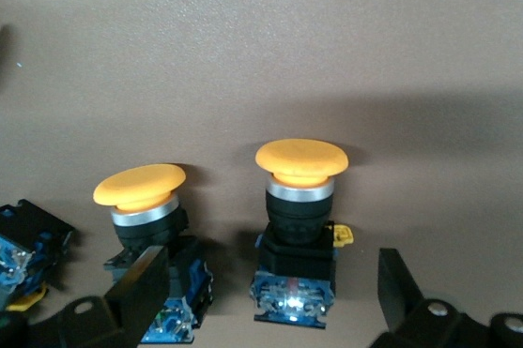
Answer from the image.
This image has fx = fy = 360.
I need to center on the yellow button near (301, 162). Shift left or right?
right
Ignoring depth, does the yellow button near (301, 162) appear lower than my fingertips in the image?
no
